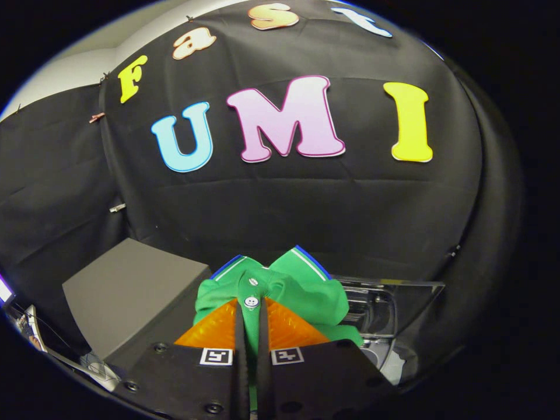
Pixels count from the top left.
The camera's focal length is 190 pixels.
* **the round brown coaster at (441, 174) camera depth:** Not visible.
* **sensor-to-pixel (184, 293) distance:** 27 centimeters.
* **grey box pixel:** (132, 291)
